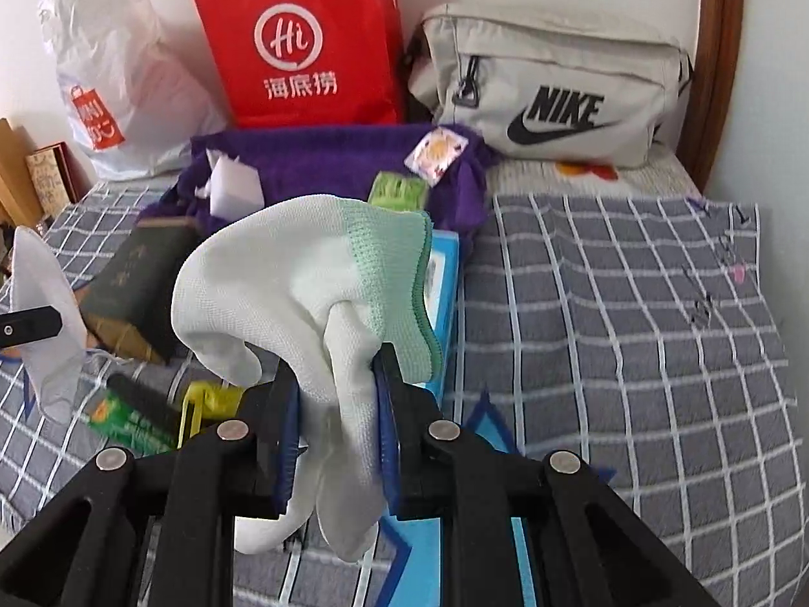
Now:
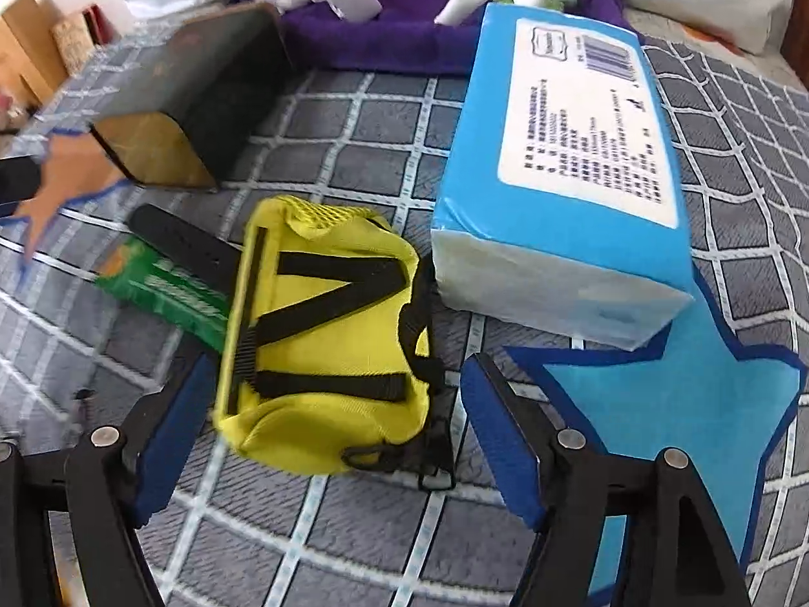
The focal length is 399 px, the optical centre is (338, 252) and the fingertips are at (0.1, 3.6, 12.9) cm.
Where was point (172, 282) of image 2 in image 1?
[140, 428]
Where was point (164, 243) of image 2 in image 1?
[133, 400]
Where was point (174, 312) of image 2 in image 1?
[142, 446]
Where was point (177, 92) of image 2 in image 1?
[135, 302]
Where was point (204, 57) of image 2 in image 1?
[150, 274]
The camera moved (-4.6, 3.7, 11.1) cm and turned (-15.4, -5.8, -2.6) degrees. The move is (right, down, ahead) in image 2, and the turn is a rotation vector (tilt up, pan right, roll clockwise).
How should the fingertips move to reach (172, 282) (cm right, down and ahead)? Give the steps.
Same point in image 1: (140, 428)
Lens distortion: too large to triangulate
Estimated depth ≈ 17.6 cm
Right of the camera ≈ -7.8 cm
Down from the camera ≈ 1.4 cm
Offset = (right, down, depth) - fingertips = (-7.8, 1.4, 17.6) - (0.1, 3.6, 12.9) = (-7.9, -2.2, 4.7) cm
Between the fingers? no
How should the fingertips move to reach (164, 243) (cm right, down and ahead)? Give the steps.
Same point in image 1: (133, 400)
Lens distortion: too large to triangulate
Estimated depth ≈ 18.8 cm
Right of the camera ≈ -8.8 cm
Down from the camera ≈ -0.5 cm
Offset = (right, down, depth) - fingertips = (-8.8, -0.5, 18.8) - (0.1, 3.6, 12.9) = (-8.9, -4.1, 5.9) cm
Between the fingers? no
